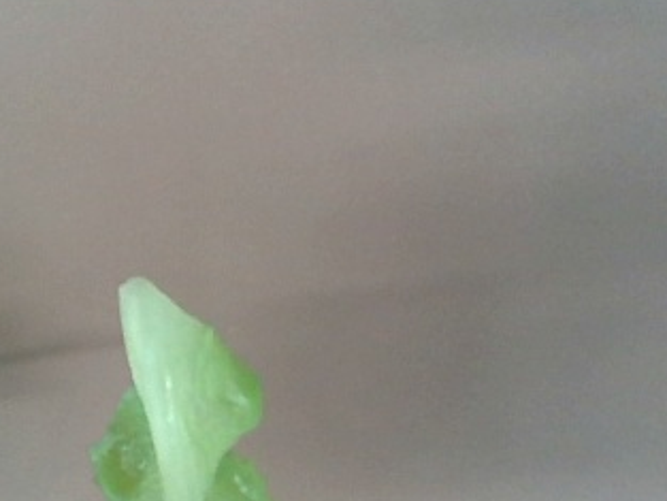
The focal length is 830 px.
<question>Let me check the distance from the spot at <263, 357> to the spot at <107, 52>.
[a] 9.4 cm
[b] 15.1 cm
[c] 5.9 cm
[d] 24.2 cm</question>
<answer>[b]</answer>
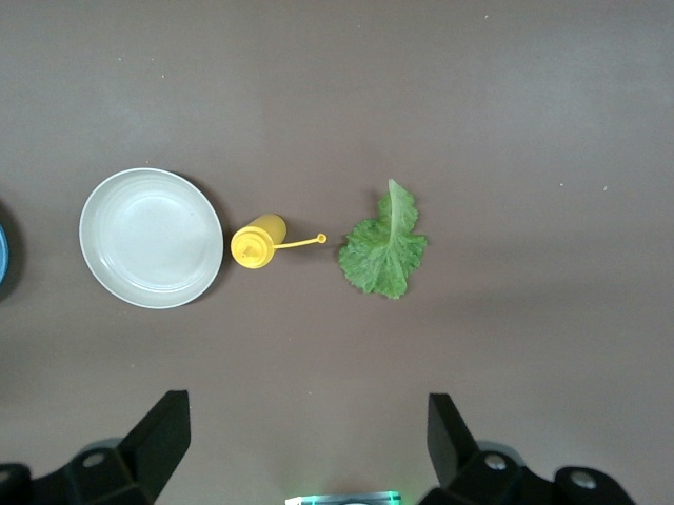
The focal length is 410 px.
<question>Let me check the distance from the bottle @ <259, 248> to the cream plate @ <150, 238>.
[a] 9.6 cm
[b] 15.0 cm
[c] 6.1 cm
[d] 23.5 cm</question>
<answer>[d]</answer>
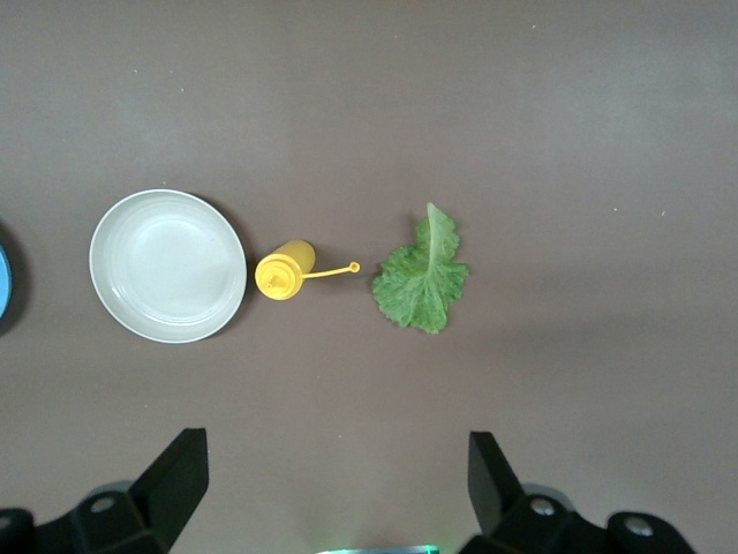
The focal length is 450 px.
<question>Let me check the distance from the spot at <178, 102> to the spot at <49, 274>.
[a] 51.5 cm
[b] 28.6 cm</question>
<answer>[b]</answer>
